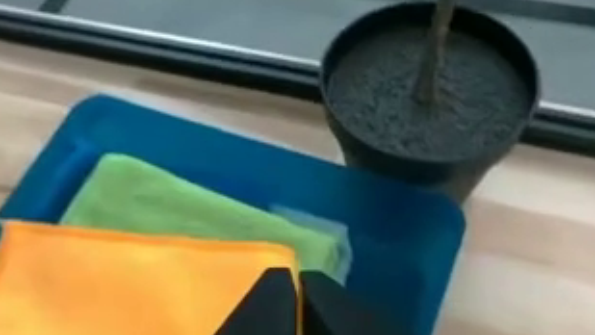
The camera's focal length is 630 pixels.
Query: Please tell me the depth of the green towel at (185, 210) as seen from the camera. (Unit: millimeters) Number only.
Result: 360
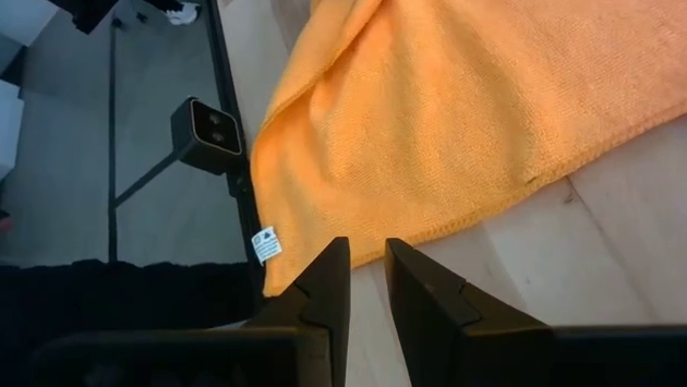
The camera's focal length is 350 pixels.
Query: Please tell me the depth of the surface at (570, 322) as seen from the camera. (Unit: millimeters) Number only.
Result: 154
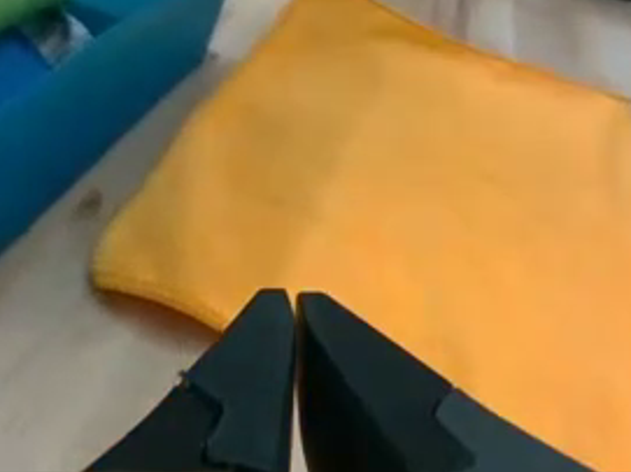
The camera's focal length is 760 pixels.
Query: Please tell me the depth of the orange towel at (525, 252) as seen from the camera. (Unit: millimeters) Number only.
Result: 326
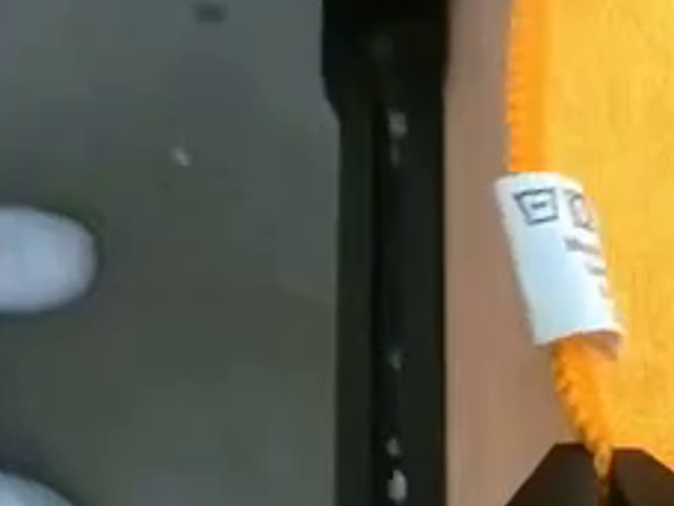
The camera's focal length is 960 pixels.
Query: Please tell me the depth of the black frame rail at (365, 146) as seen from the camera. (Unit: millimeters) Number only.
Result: 187
